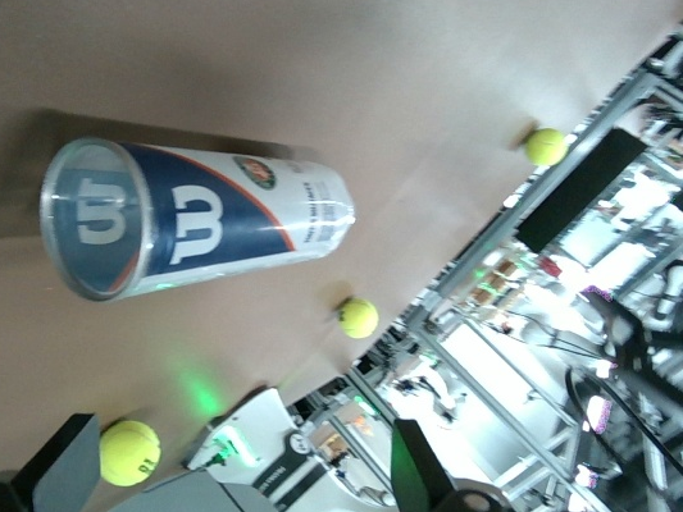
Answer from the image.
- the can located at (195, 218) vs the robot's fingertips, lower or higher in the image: Higher
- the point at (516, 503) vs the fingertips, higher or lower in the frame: Lower
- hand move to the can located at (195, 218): Left by 0.028 m / up by 0.074 m / forward by 0.077 m
